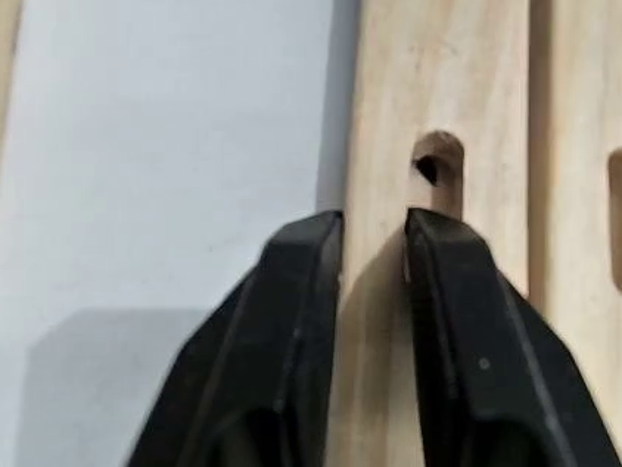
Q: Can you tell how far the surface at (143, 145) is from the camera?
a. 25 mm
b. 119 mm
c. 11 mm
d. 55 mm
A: b. 119 mm
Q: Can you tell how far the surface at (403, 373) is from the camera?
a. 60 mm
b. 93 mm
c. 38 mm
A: b. 93 mm
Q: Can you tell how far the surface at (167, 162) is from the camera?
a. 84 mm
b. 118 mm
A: b. 118 mm
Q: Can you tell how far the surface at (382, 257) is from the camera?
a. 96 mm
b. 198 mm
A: a. 96 mm
